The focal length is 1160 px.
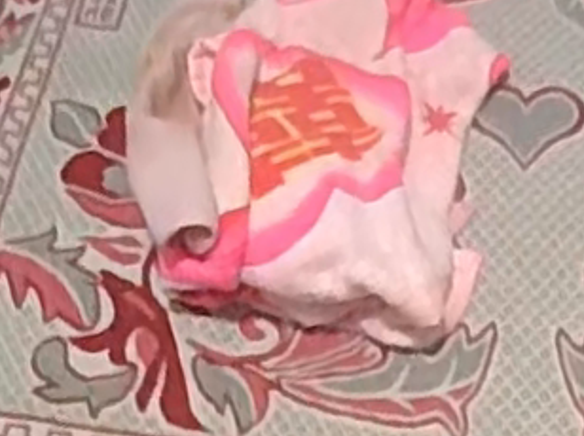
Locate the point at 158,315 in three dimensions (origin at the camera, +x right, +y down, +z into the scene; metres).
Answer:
(-0.081, 0.060, 0.718)

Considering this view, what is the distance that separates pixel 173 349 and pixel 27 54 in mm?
282

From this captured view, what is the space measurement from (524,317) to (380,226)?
103 millimetres

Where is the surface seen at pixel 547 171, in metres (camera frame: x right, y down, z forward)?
(0.163, -0.030, 0.735)

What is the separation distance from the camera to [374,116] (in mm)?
735

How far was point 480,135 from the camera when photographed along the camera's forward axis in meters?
0.76

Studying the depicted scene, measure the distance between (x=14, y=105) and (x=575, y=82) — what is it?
39.1 cm

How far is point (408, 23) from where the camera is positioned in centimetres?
78.9

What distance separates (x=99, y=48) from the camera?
858mm

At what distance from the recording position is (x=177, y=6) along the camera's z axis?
34.39 inches

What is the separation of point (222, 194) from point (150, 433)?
144mm

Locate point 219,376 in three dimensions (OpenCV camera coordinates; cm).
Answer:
(-4.3, 9.4, 68.9)

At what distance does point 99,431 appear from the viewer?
67.5 cm

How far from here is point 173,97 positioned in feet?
2.46

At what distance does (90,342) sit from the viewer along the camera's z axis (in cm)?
70.9

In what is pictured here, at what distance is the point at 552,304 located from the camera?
0.68 metres

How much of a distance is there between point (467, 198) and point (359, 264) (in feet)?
0.42

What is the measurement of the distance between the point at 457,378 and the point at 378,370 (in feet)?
0.15
